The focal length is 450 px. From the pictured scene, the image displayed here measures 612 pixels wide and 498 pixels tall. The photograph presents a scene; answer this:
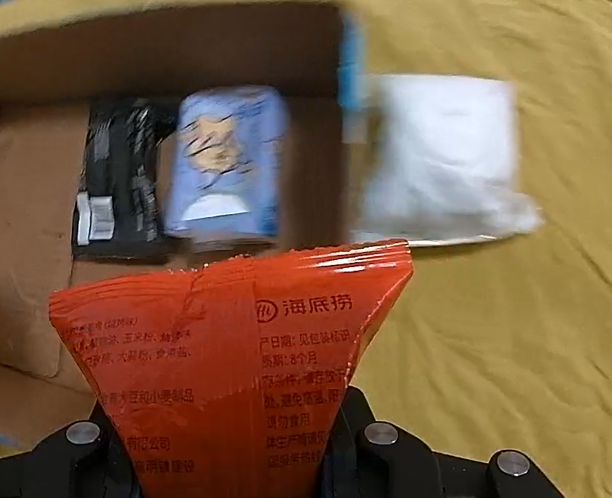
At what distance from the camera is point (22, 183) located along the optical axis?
333 millimetres

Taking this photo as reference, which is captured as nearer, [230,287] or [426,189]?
[230,287]

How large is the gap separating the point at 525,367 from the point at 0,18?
0.608 meters

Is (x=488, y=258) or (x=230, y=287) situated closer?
(x=230, y=287)

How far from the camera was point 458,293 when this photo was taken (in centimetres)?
29.5

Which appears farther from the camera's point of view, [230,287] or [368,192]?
[368,192]

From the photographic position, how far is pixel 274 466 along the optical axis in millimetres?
77

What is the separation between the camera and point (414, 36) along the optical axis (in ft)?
0.999

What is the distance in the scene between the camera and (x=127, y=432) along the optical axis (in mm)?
73

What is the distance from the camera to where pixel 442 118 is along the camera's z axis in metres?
0.259

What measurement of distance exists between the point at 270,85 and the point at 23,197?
0.235 m

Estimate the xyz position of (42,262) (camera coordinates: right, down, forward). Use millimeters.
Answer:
(-217, 13, 325)

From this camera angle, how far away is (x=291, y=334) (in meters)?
0.080

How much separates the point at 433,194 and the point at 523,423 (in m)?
0.177

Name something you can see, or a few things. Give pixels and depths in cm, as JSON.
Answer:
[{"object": "white pouch", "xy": [443, 154], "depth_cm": 25.6}, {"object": "open cardboard box", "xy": [1, 205], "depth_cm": 33.4}, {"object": "black packet", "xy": [121, 175], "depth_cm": 30.2}, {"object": "yellow cloth", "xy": [559, 358], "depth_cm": 28.0}, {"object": "orange bag", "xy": [233, 364], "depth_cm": 7.7}, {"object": "blue packet", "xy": [225, 169], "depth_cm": 27.8}]

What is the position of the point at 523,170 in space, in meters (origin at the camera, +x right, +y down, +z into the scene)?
(0.161, -0.055, 0.297)

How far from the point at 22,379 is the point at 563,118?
1.560 ft

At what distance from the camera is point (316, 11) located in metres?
0.208
